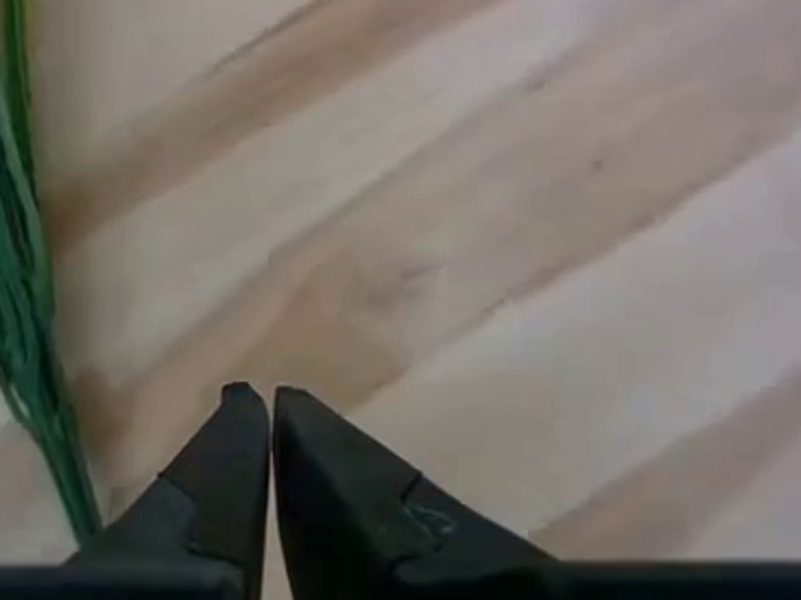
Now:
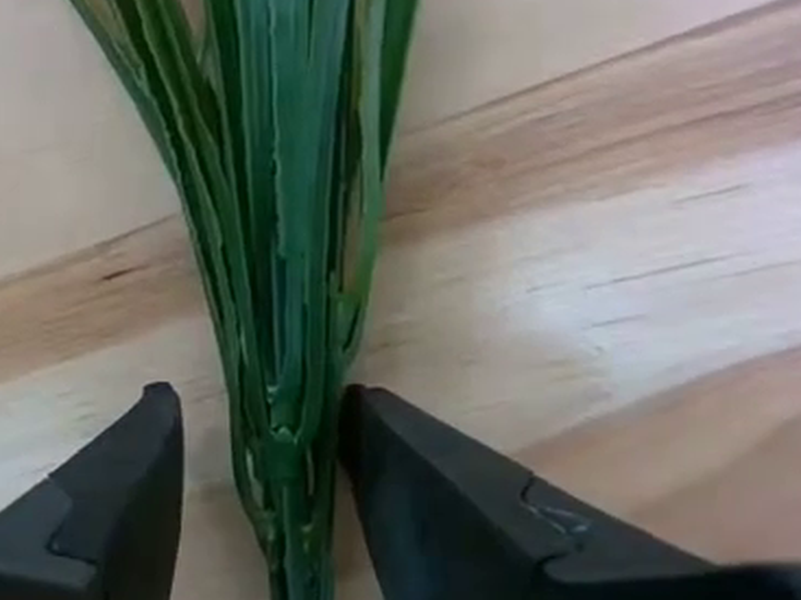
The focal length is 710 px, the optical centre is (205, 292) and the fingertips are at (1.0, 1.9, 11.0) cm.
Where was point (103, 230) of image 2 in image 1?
out of view
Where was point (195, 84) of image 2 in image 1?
out of view
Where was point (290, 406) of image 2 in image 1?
[20, 349]
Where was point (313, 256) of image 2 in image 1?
[6, 259]
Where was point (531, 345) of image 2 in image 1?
[158, 283]
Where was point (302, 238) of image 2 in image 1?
out of view
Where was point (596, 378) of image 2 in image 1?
[198, 292]
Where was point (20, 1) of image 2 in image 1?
out of view
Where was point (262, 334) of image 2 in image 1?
[0, 316]
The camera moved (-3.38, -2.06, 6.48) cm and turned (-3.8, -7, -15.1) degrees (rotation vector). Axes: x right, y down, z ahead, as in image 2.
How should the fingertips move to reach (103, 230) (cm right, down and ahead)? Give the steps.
Same point in image 1: out of view, so can't triangulate
Depth by eye: about 11.4 cm
Right of the camera = (x - centre x) * depth / focal length = (103 - 205) * 11.4 / 710 = -1.6 cm
Down from the camera = (y - centre y) * depth / focal length = (230 - 292) * 11.4 / 710 = -1.0 cm
Offset = (right, down, depth) - fingertips = (-1.6, -1.0, 11.4) - (1.0, 1.9, 11.0) = (-2.6, -2.9, 0.4) cm
Between the fingers? no
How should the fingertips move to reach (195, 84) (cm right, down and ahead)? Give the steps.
Same point in image 1: out of view, so can't triangulate
Depth by eye: about 10.6 cm
Right of the camera = (x - centre x) * depth / focal length = (195 - 205) * 10.6 / 710 = -0.1 cm
Down from the camera = (y - centre y) * depth / focal length = (84 - 292) * 10.6 / 710 = -3.1 cm
Offset = (right, down, depth) - fingertips = (-0.1, -3.1, 10.6) - (1.0, 1.9, 11.0) = (-1.1, -5.0, -0.4) cm
Between the fingers? no
